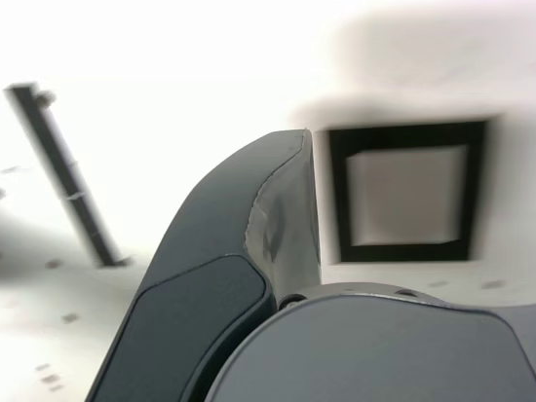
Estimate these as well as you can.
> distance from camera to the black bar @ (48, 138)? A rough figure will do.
The depth of the black bar @ (48, 138) is 0.25 metres.
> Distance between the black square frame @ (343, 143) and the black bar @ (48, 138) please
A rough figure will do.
The direct distance between the black square frame @ (343, 143) and the black bar @ (48, 138) works out to 0.19 metres.
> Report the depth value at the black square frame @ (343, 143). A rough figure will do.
From the viewpoint of this photo, the black square frame @ (343, 143) is 0.23 metres away.
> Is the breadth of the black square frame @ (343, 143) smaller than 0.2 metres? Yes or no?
yes
